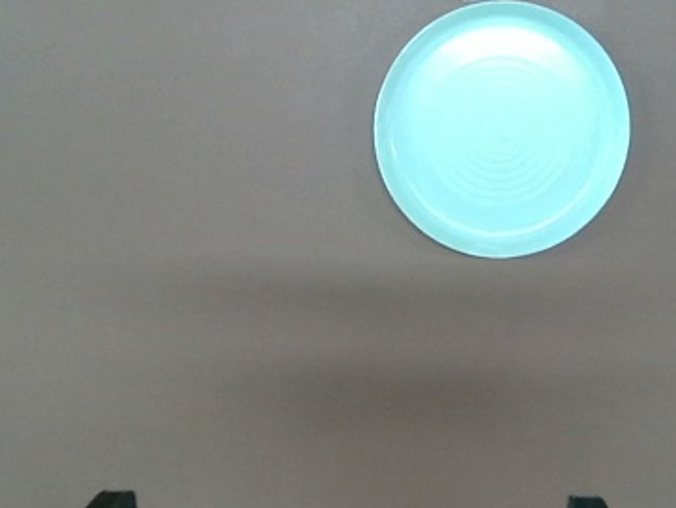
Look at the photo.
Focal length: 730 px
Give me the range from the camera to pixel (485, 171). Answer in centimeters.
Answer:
52.8
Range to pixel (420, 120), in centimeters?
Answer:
52.7
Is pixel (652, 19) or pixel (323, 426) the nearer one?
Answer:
pixel (652, 19)
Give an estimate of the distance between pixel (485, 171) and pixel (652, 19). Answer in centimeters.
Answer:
16.0
